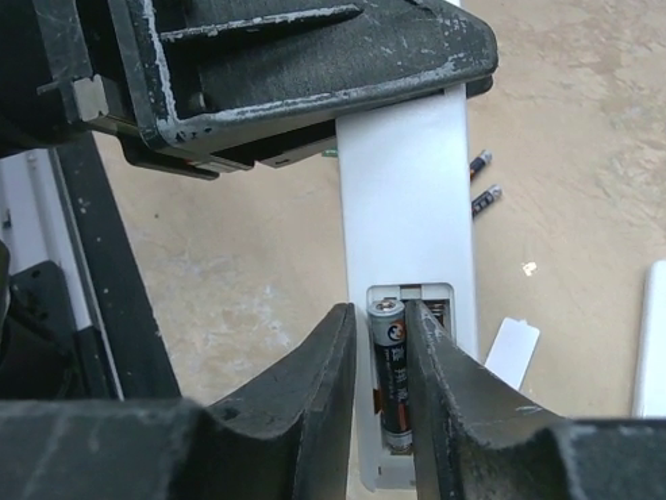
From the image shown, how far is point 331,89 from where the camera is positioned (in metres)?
0.133

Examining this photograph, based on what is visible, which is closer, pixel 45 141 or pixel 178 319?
pixel 45 141

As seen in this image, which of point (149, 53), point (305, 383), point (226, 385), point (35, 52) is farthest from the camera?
point (226, 385)

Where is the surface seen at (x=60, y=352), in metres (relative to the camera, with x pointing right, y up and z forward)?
(-0.176, -0.066, 0.361)

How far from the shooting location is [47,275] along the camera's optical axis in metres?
0.410

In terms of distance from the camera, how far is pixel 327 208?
1.342 ft

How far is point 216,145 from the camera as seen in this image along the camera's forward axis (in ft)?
0.454

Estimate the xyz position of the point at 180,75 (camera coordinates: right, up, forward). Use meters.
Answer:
(-0.036, 0.042, 0.131)

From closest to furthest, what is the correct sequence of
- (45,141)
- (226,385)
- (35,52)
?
(35,52), (45,141), (226,385)

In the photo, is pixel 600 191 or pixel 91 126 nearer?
pixel 91 126

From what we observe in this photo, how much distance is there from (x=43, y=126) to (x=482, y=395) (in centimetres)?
14.9

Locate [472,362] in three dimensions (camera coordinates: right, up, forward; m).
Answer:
(0.026, -0.021, 0.098)

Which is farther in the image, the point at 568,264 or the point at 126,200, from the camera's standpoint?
the point at 126,200

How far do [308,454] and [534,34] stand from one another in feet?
1.691

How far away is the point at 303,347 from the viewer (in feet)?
0.354

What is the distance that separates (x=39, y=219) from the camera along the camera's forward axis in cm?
45.6

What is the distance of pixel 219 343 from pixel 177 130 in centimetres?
25.5

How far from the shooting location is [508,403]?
7.6cm

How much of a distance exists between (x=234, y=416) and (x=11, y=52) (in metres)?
0.127

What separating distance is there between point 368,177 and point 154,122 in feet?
0.175

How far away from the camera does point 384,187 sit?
14.1 cm

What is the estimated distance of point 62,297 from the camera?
399 mm

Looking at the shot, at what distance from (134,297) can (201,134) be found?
0.302 meters
